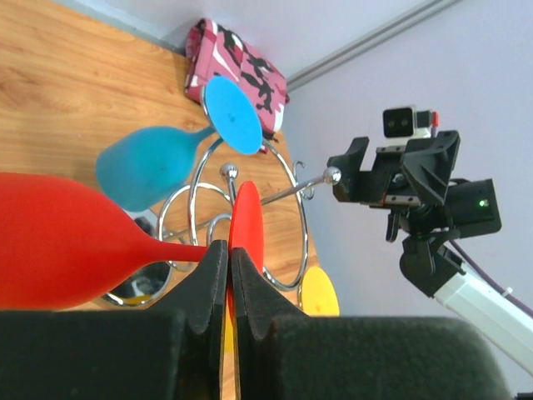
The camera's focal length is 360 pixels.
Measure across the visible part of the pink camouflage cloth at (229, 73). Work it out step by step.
Real span ≈ 24.2 cm
Edge pixels: (186, 52), (287, 102)
Span in the image = √((287 - 186)² + (102 - 52)²) = 113 px
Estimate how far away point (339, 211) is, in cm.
93.7
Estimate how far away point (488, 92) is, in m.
0.737
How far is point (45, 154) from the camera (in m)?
0.428
